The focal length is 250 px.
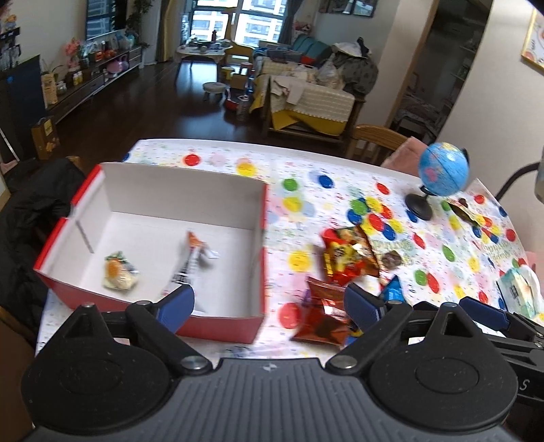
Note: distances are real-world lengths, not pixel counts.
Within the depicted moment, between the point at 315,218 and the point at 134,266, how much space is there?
343mm

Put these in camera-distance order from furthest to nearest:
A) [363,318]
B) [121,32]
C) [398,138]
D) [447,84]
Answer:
[447,84] → [121,32] → [398,138] → [363,318]

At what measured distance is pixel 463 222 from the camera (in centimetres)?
62.8

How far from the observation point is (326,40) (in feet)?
9.040

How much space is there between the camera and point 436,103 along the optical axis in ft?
10.658

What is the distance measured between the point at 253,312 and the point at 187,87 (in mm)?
3270

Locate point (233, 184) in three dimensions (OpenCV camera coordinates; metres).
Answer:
(-0.054, -0.063, 0.376)

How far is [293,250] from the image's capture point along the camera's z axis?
43.6cm

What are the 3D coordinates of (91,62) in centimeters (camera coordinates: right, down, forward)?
(-213.0, -197.2, 200.5)

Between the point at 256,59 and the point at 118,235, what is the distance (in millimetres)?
3521

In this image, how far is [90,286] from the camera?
30.7 cm

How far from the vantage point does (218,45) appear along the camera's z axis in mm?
2921

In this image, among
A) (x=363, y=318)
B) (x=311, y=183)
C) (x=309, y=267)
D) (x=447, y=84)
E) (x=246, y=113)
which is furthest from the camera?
(x=447, y=84)

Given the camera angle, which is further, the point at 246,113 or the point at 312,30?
the point at 312,30

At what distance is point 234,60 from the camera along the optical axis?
12.376ft

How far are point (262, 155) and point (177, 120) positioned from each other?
6.342 ft

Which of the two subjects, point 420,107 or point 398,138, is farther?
point 420,107

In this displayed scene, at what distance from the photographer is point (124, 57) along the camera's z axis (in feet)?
8.567

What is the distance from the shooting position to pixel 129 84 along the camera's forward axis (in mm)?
2719

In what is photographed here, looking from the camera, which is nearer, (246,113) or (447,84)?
(246,113)

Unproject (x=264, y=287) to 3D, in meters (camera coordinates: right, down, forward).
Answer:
(-0.005, 0.063, 0.261)

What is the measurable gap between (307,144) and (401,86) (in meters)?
1.050

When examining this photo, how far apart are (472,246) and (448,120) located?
89.5cm
